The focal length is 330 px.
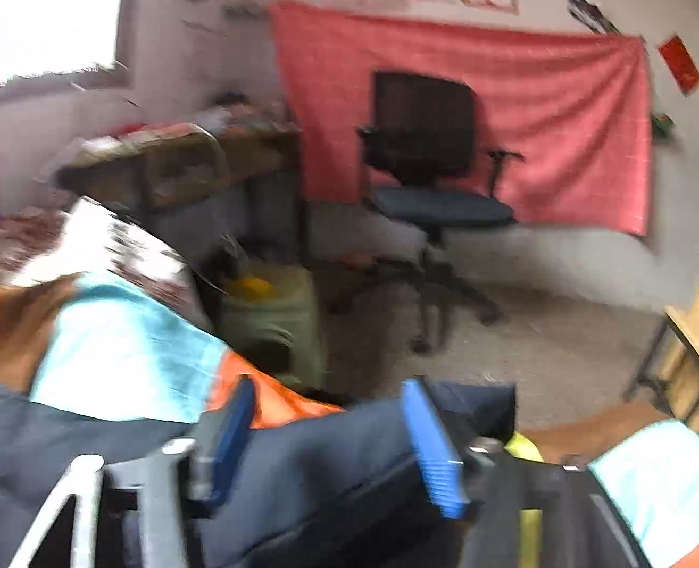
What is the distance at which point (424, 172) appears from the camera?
4.234 feet

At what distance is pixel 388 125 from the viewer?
1160 millimetres

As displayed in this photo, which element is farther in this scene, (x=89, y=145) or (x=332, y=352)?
(x=332, y=352)

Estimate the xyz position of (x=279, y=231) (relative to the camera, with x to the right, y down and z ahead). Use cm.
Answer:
(-36.0, -27.5, 164.7)

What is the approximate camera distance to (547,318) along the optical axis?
132.1 cm

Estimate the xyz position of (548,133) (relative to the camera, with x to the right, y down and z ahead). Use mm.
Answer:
(926, -699, 1187)

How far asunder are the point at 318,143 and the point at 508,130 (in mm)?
875

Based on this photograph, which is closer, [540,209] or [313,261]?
[540,209]

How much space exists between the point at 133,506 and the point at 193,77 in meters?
1.44

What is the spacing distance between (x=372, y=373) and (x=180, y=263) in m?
0.71

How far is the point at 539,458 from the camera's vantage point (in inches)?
9.45

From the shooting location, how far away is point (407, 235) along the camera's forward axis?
1.55 m

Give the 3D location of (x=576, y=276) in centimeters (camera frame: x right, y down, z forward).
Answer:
(121.5, -5.0, 143.1)

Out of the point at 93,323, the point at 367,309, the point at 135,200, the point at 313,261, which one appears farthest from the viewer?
the point at 313,261

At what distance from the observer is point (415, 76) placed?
1.13m

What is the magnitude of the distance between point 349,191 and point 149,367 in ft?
4.38

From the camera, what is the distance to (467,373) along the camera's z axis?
1.03 m

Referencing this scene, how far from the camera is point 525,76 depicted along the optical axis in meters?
1.09

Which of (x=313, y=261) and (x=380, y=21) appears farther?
(x=313, y=261)

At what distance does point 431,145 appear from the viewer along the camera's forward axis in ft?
3.94

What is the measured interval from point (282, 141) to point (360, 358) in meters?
0.86

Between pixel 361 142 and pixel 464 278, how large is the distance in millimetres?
897

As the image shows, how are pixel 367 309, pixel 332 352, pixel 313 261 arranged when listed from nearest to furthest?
pixel 332 352 → pixel 367 309 → pixel 313 261
